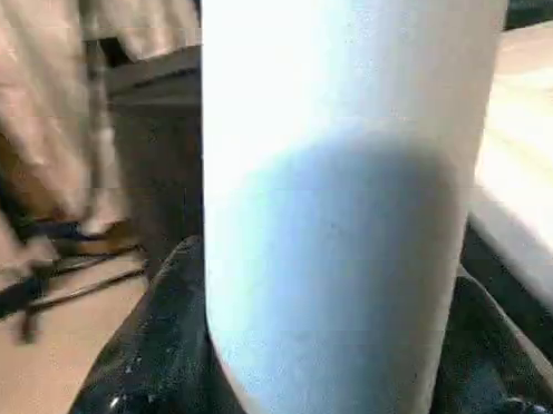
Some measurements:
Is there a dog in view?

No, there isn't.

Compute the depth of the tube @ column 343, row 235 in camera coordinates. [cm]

About 5.7 cm

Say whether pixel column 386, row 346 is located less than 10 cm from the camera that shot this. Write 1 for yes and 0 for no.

1

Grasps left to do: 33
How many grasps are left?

33 grasps

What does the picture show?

A large, pale, smooth cylindrical object fills the middle of the view, with shiny black parts at the bottom on both sides and a blurry room behind.

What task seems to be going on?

The gripper seems to be holding or grasping a pale cylindrical object.

